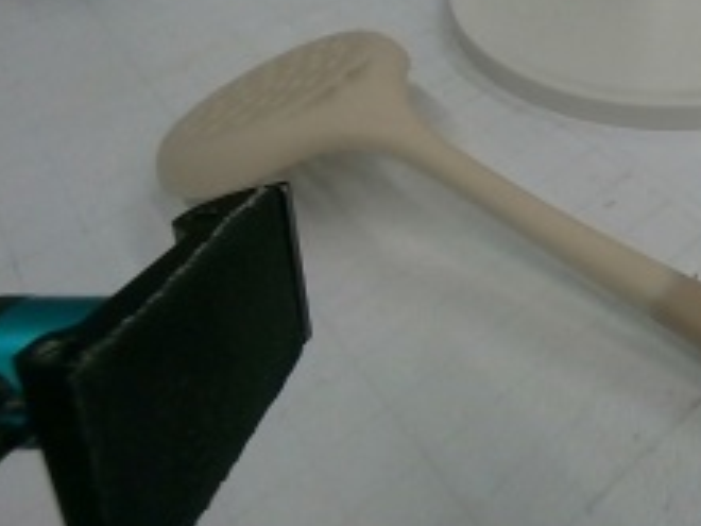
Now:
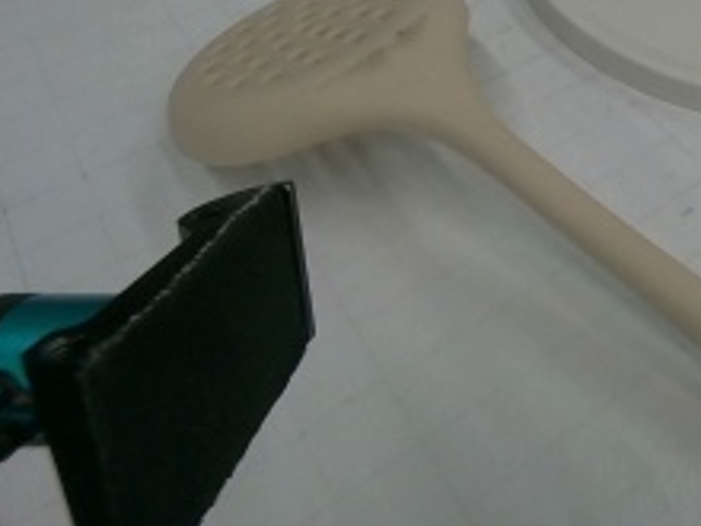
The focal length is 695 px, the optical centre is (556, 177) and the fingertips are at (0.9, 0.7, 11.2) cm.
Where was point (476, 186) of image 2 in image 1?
[427, 201]
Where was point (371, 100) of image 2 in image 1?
[330, 126]
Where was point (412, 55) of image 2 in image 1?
[361, 88]
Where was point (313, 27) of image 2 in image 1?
[279, 81]
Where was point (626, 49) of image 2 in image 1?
[549, 80]
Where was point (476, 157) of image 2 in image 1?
[419, 167]
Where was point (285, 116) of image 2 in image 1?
[256, 146]
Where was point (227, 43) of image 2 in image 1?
[206, 106]
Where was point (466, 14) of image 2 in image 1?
[406, 57]
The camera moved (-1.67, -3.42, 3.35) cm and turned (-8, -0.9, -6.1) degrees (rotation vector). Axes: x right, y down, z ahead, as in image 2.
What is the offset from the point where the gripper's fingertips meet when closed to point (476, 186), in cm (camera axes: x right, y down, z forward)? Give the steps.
Same point in image 1: (427, 201)
Lens distortion: small
With the camera's turn undone = (427, 201) rotated by (8, 0.9, 6.1) degrees = (441, 91)
Parallax in y = 91 − 186 = -95 px
Pixels from centre = 91 − 177 = -86 px
Depth = (focal length × move down − pixels from centre × move ahead) ÷ parallax = (695 × (-3.42) − (-86) × 3.35) ÷ (-95) = (-2376.9 − (-288.1)) ÷ (-95) = -2088.8 ÷ (-95) = 22.0 cm
Right of the camera = (x − centre x) × depth ÷ focal length = (476 − 556) × 22.0 ÷ 695 = -2.5 cm
Down from the camera = (y − centre y) × depth ÷ focal length = (186 − 177) × 22.0 ÷ 695 = 0.3 cm
Offset = (right, down, depth) − fingertips = (-2.5, 0.3, 22.0) − (0.9, 0.7, 11.2) = (-3.4, -0.4, 10.8) cm
Would closing now pinch that exact spot? no
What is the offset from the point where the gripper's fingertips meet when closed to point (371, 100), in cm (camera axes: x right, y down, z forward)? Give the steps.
Same point in image 1: (330, 126)
Lens distortion: small
With the camera's turn undone = (330, 126) rotated by (8, 0.9, 6.1) degrees = (349, 4)
Parallax in y = 4 − 100 = -96 px
Pixels from centre = 4 − 177 = -173 px
Depth = (focal length × move down − pixels from centre × move ahead) ÷ parallax = (695 × (-3.42) − (-173) × 3.35) ÷ (-96) = (-2376.9 − (-579.55)) ÷ (-96) = -1797.35 ÷ (-96) = 18.7 cm
Right of the camera = (x − centre x) × depth ÷ focal length = (371 − 556) × 18.7 ÷ 695 = -5.0 cm
Down from the camera = (y − centre y) × depth ÷ focal length = (100 − 177) × 18.7 ÷ 695 = -2.1 cm
Offset = (right, down, depth) − fingertips = (-5.0, -2.1, 18.7) − (0.9, 0.7, 11.2) = (-5.9, -2.8, 7.5) cm
Would closing now pinch that exact spot? no
